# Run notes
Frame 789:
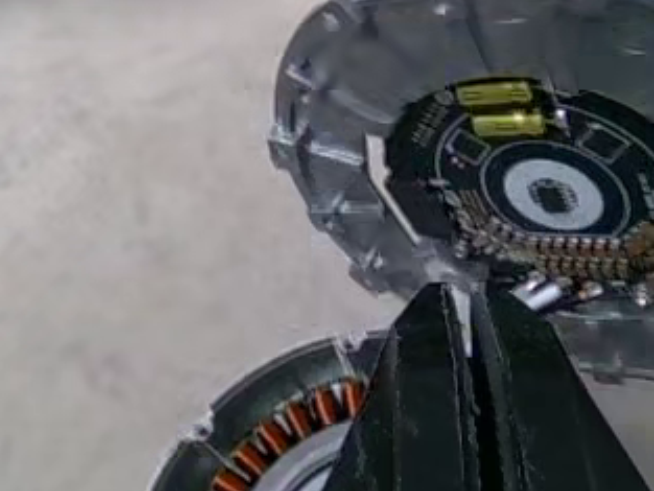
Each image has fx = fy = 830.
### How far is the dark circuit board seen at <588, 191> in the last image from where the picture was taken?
about 12.6 cm

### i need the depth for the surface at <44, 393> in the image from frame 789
about 20.9 cm

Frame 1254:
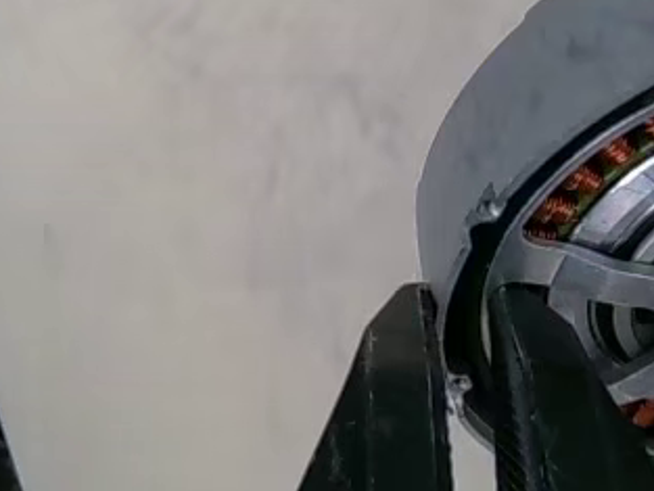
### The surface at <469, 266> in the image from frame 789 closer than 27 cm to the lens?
yes

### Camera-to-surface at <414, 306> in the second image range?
about 8.9 cm

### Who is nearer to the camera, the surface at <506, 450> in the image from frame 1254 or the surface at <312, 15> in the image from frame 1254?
the surface at <506, 450> in the image from frame 1254

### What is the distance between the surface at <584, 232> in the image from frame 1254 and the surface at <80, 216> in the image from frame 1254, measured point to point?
about 14.5 cm

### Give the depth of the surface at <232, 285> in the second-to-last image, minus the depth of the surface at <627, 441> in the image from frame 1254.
14.4 cm

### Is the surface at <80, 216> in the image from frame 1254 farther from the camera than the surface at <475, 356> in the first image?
yes

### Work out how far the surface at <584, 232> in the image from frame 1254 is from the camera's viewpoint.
about 9.6 cm

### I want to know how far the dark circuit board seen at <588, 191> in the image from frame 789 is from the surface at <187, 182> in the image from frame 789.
about 13.8 cm

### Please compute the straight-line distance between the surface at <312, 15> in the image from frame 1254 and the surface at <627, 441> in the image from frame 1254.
about 14.2 cm

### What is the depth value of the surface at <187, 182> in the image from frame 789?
about 23.8 cm

